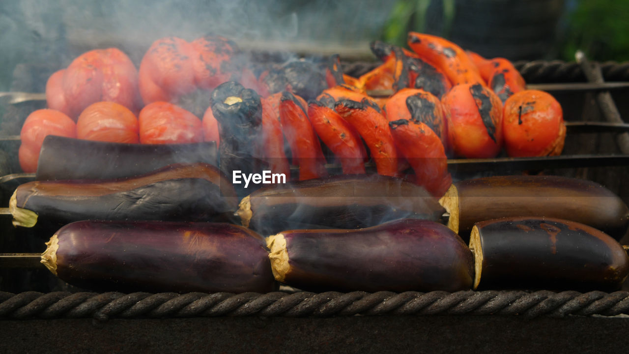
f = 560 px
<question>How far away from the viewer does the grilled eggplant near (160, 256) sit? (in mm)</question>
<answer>I'd estimate 431 millimeters.</answer>
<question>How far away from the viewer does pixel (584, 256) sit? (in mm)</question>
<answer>I'd estimate 450 millimeters.</answer>
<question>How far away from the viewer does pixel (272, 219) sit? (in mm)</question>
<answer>I'd estimate 476 millimeters.</answer>
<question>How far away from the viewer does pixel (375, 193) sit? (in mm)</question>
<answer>I'd estimate 483 millimeters.</answer>
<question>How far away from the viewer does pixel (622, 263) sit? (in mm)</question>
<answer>I'd estimate 455 millimeters.</answer>
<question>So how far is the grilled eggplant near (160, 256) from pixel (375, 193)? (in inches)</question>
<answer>7.3 inches or so.</answer>
